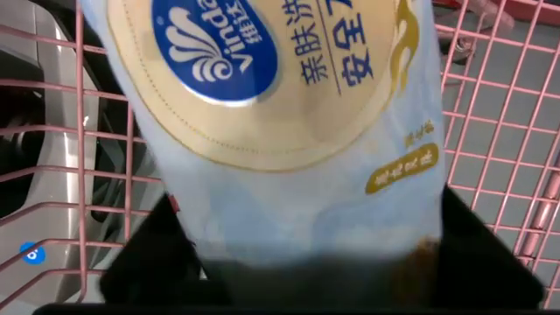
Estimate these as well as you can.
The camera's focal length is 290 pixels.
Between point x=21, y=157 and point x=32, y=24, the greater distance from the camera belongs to point x=21, y=157.
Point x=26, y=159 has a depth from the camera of 58.9 centimeters.
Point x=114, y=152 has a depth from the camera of 58.0 centimeters.
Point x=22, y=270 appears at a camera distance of 60.3 centimeters.
